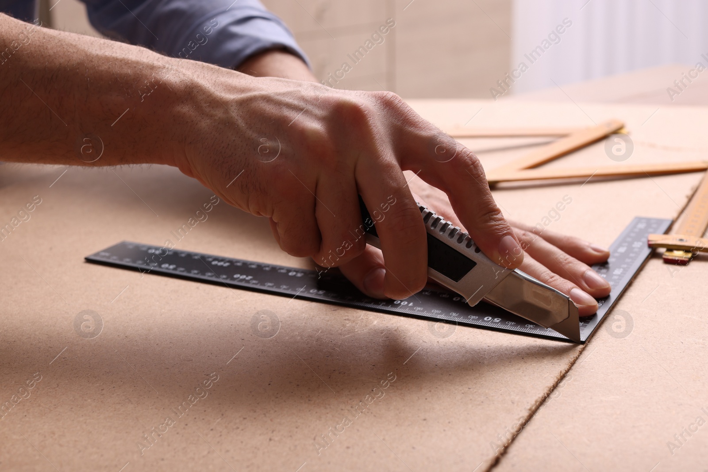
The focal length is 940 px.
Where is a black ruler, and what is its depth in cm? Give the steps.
Pixel: (353, 298)
Endpoints: (90, 259), (621, 289)
Size in the image = sqrt((621 - 90)^2 + (289 - 259)^2) = 532 px
Actual size: about 27.2 cm
Distance = focal length * actual size / size in the image = 940 * 27.2 / 532 = 48.1 cm
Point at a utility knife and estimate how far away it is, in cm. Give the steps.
Pixel: (486, 275)
Endpoints: (359, 203), (578, 328)
Size in the image = sqrt((578 - 359)^2 + (328 - 203)^2) = 252 px
Actual size: about 11.0 cm
Distance = focal length * actual size / size in the image = 940 * 11.0 / 252 = 41.0 cm
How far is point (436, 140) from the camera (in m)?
0.405
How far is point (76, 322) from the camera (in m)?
0.444
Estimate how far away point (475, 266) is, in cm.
41.0
